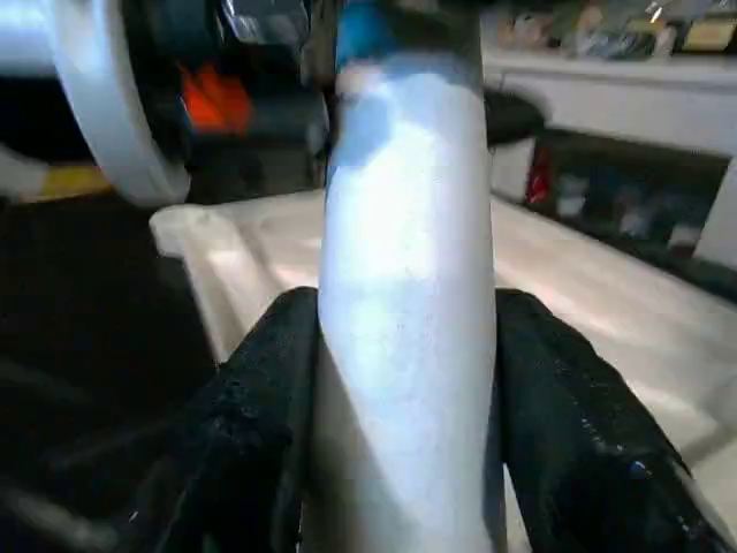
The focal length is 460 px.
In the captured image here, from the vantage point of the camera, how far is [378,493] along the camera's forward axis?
0.08 meters

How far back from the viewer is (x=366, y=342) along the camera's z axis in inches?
3.33

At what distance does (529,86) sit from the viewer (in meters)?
0.60

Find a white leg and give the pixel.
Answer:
(403, 232)

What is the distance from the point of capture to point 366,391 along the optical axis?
0.08 meters

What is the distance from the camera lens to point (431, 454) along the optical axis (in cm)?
7.8

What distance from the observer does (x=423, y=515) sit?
76 millimetres
